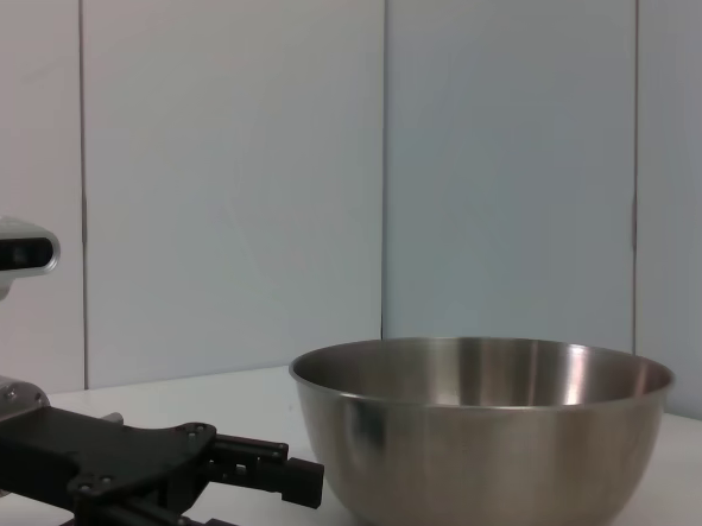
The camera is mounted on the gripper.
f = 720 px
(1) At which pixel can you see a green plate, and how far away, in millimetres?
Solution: I don't see a green plate.
